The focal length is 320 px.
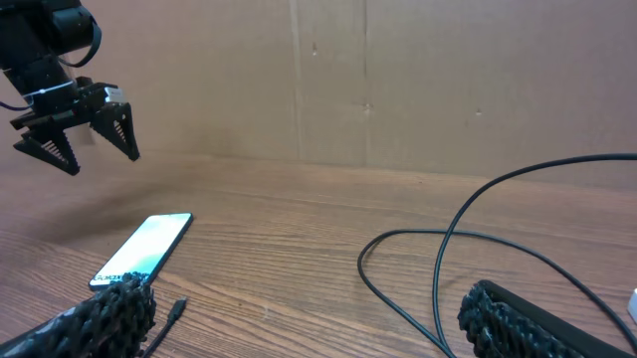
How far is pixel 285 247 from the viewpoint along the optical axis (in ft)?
1.40

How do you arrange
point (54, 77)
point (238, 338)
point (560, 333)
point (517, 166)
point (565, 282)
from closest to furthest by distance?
1. point (560, 333)
2. point (238, 338)
3. point (565, 282)
4. point (54, 77)
5. point (517, 166)

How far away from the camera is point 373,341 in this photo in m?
0.29

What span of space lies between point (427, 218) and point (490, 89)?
9.53 inches

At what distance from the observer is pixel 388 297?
333 mm

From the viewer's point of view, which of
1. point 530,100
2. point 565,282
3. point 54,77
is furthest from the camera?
point 530,100

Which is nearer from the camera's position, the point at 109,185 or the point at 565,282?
the point at 565,282

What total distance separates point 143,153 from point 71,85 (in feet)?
1.56

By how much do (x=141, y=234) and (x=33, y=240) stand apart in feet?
0.61

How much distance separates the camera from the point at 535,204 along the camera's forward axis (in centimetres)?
47.4

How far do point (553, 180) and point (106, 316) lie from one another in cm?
64.0

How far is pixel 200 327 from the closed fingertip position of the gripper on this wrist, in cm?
27.4

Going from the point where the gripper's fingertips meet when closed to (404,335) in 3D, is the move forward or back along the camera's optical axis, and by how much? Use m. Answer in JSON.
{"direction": "forward", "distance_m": 0.197}

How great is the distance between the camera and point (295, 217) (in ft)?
1.62

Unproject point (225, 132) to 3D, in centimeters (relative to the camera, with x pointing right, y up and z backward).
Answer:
(-21.1, 10.4, -75.4)

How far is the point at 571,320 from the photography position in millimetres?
291

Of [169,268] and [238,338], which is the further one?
[169,268]

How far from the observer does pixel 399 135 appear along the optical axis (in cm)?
60.4

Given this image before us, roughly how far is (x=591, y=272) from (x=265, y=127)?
0.58 meters

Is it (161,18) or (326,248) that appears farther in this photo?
(161,18)

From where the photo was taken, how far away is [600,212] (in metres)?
0.44

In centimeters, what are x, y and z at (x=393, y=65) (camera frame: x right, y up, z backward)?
(13.6, 19.5, -56.1)

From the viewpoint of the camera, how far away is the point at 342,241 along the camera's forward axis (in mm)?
428

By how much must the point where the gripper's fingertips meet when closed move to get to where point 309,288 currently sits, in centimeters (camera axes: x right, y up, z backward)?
(-0.7, -8.8, -26.0)

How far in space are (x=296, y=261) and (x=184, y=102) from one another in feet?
1.78

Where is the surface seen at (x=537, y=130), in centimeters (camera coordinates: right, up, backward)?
(35.8, 7.5, -51.6)

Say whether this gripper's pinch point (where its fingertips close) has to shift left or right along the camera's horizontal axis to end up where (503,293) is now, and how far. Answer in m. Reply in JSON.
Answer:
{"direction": "right", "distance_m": 0.048}
